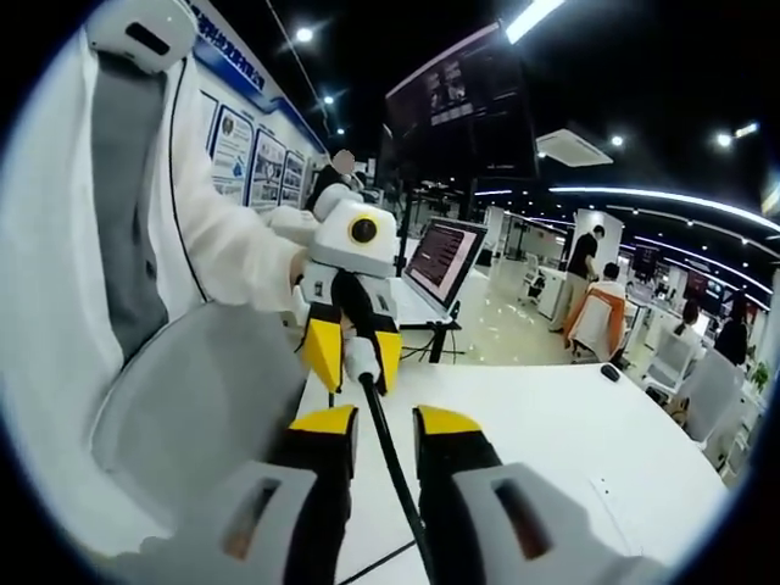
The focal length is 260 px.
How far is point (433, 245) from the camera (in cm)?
77.9
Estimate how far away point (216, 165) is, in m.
1.443
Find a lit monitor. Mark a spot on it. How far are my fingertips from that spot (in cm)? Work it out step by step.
Where the fingertips would meet: at (398, 410), depth ≈ 12.5 cm
Lit monitor: at (441, 258), depth ≈ 70.6 cm
Ahead = object depth − fingertip depth = 70.6 − 12.5 = 58.1 cm
Right of the fingertips ≈ 13.9 cm
Down from the fingertips ≈ -15.8 cm
Total distance = √(ahead² + right² + down²) = √(58.1² + 13.9² + (-15.8)²) = 61.8 cm
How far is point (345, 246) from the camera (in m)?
0.225
